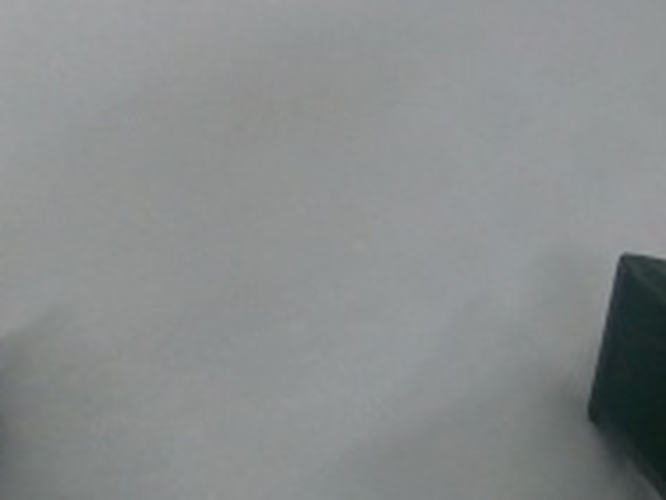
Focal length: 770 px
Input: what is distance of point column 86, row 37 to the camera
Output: Approximately 130 mm.
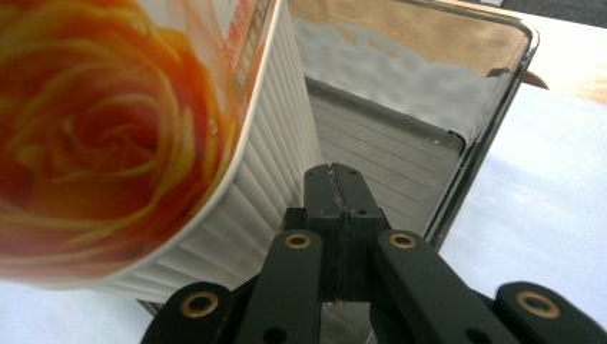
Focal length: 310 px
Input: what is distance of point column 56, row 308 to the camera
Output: Approximately 174 mm.
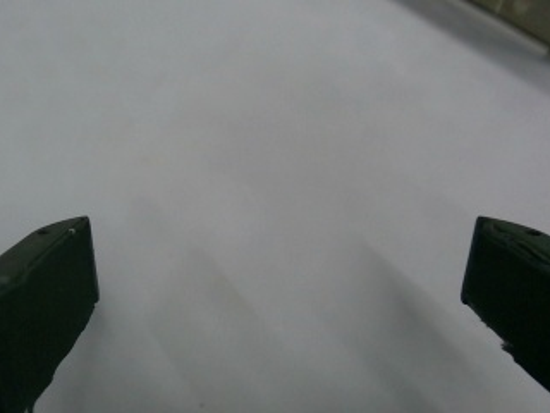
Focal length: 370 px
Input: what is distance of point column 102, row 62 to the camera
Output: Approximately 145 mm.
